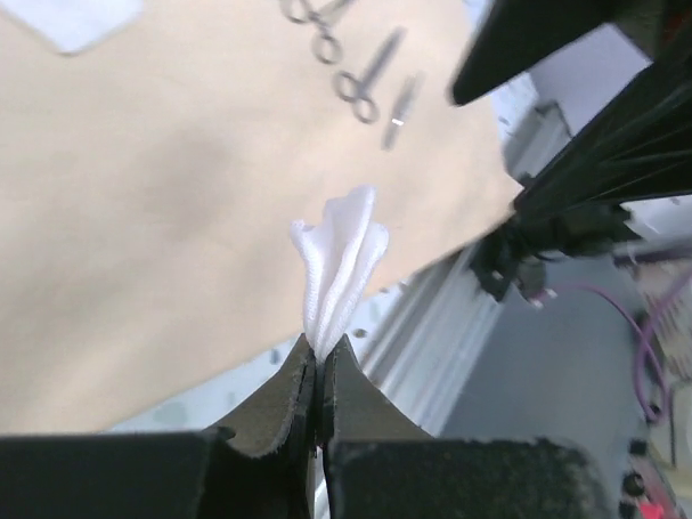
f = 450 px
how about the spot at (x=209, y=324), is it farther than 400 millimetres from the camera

No

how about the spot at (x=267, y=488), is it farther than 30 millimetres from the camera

Yes

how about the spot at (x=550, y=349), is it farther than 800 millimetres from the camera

No

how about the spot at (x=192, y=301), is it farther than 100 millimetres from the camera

Yes

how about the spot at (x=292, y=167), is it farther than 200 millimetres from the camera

Yes

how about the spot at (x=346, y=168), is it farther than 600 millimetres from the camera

No

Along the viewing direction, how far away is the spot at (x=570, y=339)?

Approx. 636 millimetres

